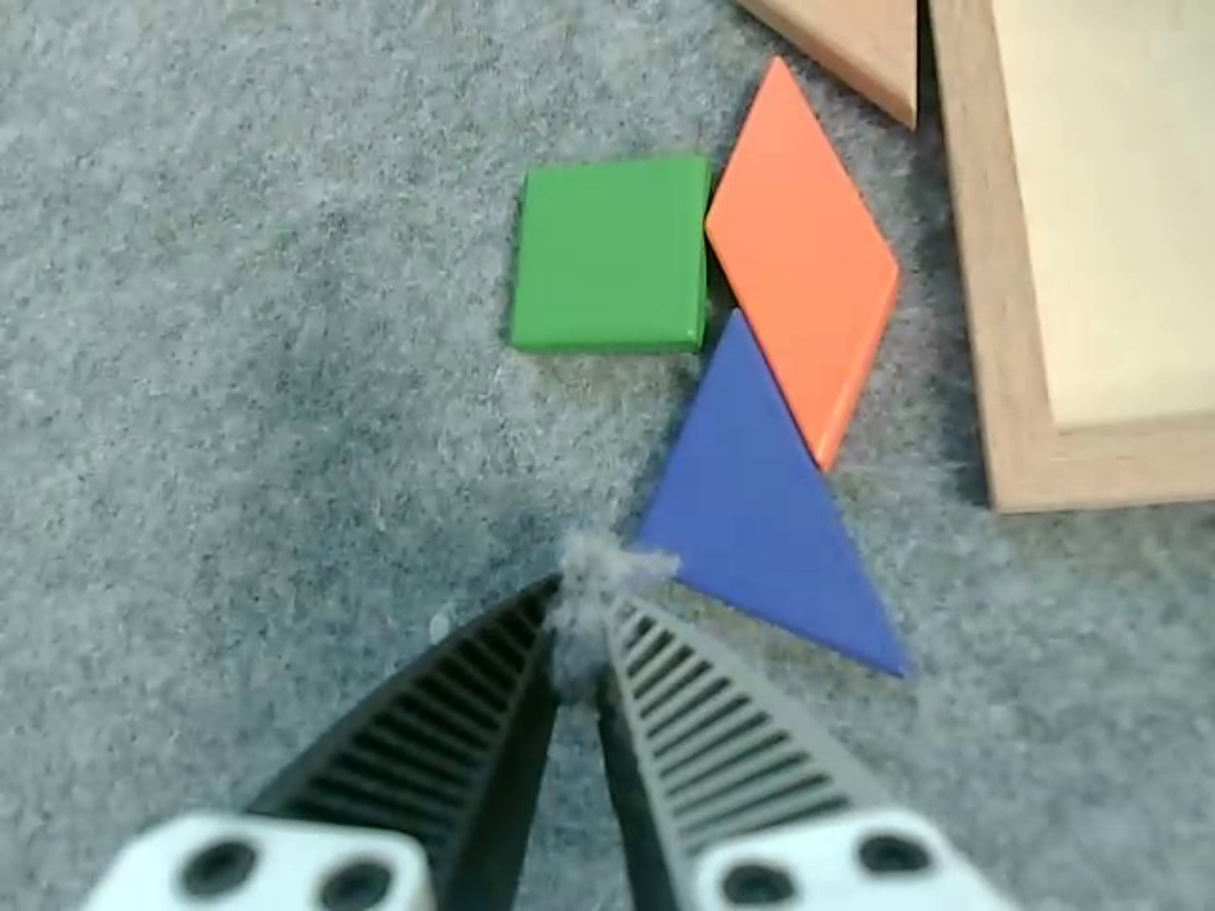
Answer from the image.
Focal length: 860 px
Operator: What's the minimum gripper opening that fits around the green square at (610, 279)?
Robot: 1.4 in
